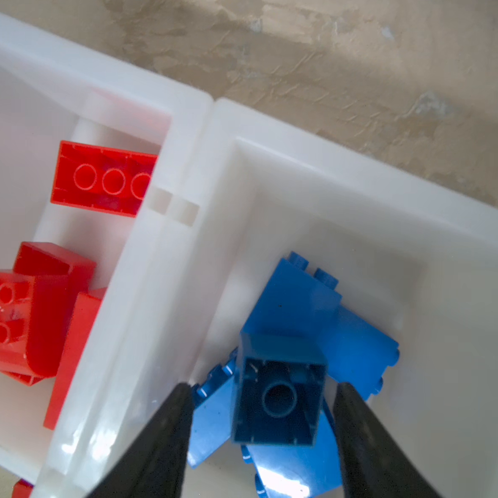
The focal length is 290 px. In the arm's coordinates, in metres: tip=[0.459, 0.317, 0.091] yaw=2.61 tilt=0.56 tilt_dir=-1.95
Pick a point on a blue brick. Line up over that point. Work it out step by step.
Blue brick: pixel (281, 370)
Going straight down, the gripper lands at: (263, 388)
Offset right in the picture ≈ 0.007 m
Offset up in the picture ≈ 0.006 m
Picture right, in the arm's axes = (cos(yaw), sin(yaw)) = (cos(2.61), sin(2.61)) = (-0.862, 0.507)
Picture up, in the arm's axes = (-sin(yaw), cos(yaw)) = (-0.507, -0.862)
Move = offset right × picture right + offset up × picture up = 0.007 × (-0.862, 0.507) + 0.006 × (-0.507, -0.862) = (-0.009, -0.002) m
New position = tip + move = (0.459, 0.317) + (-0.009, -0.002) = (0.450, 0.315) m
Distance to move = √((-0.009)² + (-0.002)²) = 0.009 m
Lined up before the move (within 0.02 m)? 0.009 < 0.02, so yes
